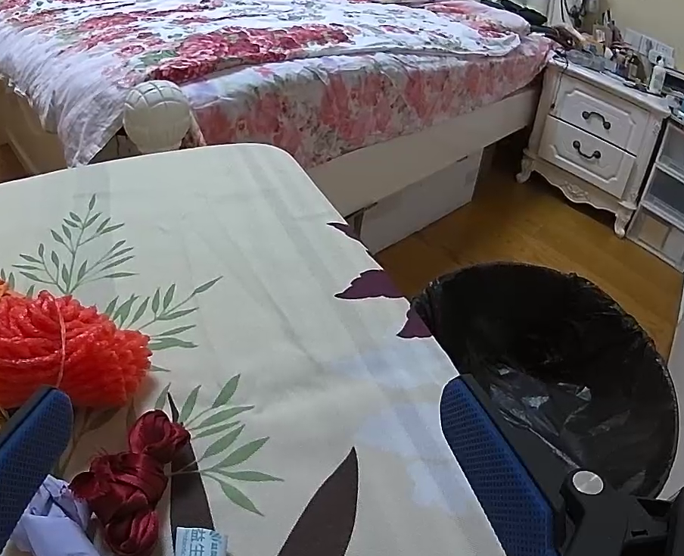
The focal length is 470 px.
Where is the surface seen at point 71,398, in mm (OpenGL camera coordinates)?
(-111, -52, -167)

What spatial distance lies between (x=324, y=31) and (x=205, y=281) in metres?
0.811

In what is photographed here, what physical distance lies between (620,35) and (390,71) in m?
1.510

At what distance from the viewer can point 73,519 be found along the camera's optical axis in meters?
0.136

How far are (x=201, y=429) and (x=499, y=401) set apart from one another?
33.8cm

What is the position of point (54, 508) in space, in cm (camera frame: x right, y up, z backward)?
(-10.1, -8.8, -13.2)

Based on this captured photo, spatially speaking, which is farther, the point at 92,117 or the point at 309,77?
the point at 309,77

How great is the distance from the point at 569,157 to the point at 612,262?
0.452 metres

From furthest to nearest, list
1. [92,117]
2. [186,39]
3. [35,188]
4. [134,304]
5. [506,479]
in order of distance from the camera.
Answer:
[186,39] → [92,117] → [35,188] → [134,304] → [506,479]

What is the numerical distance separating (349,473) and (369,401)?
0.042 metres

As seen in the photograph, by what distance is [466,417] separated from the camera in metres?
0.103

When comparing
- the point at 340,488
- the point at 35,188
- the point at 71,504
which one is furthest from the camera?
the point at 35,188

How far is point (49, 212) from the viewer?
12.13 inches

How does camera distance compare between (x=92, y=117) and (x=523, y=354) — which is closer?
(x=523, y=354)

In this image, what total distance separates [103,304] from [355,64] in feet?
2.512

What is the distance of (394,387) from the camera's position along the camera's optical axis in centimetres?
23.7

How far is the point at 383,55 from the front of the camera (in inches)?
36.37

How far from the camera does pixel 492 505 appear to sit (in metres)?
0.087

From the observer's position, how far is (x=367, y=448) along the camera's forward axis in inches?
8.11

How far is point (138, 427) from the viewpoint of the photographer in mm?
173

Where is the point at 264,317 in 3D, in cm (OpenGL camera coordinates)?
(-4.3, -2.2, -25.8)

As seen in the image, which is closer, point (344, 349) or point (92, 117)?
point (344, 349)

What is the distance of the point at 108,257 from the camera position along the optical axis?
278 millimetres
